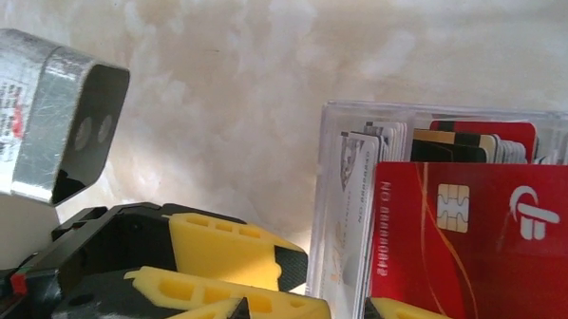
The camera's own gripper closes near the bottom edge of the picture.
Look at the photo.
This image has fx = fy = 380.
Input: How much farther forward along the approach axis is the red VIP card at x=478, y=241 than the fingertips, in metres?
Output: 0.012 metres
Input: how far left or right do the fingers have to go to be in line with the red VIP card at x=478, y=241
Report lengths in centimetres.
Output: Right by 4.5 centimetres
